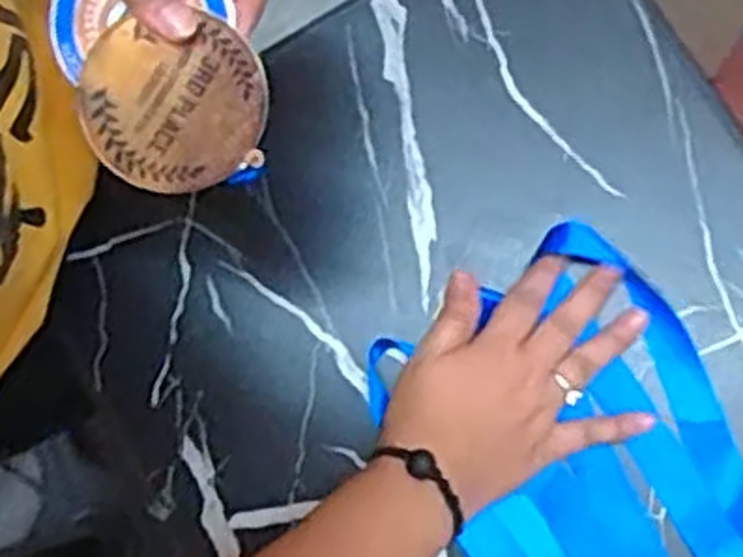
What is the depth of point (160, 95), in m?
0.44
